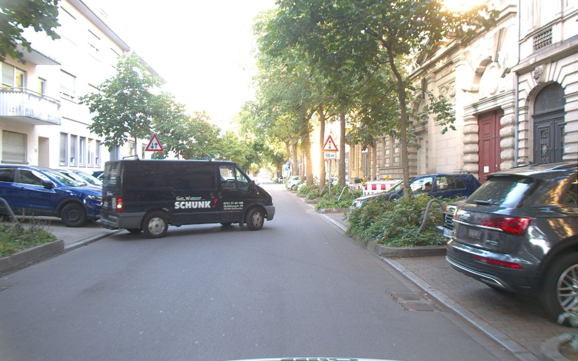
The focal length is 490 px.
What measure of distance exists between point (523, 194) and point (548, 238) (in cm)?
52

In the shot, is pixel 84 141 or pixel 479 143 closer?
pixel 479 143

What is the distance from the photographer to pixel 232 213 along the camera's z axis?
44.7 ft

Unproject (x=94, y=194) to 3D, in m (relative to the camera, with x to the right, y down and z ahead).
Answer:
(-5.80, 0.48, 14.12)

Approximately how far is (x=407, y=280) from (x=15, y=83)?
20408mm

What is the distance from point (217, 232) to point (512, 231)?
383 inches

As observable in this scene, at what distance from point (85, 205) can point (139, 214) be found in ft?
8.84

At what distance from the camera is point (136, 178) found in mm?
12187

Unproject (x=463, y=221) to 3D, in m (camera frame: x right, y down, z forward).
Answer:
(2.09, 0.52, 5.99)

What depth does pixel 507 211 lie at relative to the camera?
525 cm

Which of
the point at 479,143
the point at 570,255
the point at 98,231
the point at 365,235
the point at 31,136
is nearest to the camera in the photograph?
the point at 570,255

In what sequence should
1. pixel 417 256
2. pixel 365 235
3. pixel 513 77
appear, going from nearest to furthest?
pixel 417 256
pixel 365 235
pixel 513 77

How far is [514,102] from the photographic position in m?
17.2

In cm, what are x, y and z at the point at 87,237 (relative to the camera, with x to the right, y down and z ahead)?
(-527, 145, 1240)

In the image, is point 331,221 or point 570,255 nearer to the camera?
point 570,255

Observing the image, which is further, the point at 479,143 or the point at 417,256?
the point at 479,143

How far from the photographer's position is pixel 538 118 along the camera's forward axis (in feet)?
53.4

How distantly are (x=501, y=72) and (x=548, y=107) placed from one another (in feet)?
6.96

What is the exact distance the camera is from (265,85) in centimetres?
2924

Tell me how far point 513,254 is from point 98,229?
39.2 feet

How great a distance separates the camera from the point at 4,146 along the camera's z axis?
20554 millimetres

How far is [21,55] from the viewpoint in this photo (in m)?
7.95

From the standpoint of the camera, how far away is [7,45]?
25.2ft
